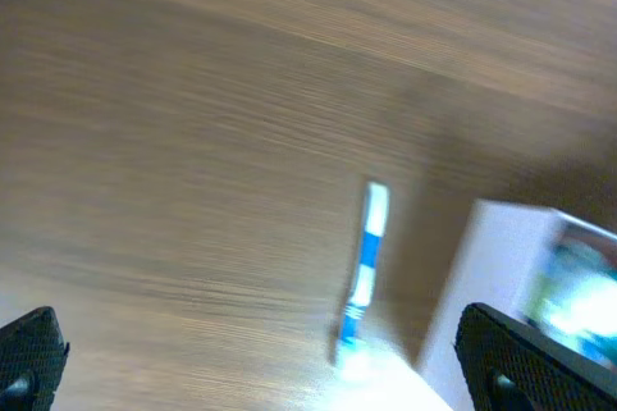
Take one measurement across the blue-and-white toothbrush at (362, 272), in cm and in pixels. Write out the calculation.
Actual span ≈ 19.7 cm
Edge pixels: (349, 378), (374, 181)
Apparent span = sqrt((374 - 349)^2 + (378 - 181)^2) = 199 px
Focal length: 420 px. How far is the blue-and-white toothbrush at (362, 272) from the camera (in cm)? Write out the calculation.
Depth = focal length * actual span / apparent span = 420 * 19.7 / 199 = 41.6 cm
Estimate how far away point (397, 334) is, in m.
0.42
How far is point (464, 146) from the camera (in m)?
0.42
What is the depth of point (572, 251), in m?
0.33
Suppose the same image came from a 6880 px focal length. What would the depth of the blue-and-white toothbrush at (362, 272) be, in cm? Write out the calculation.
Depth = focal length * actual span / apparent span = 6880 * 19.7 / 199 = 681.1 cm
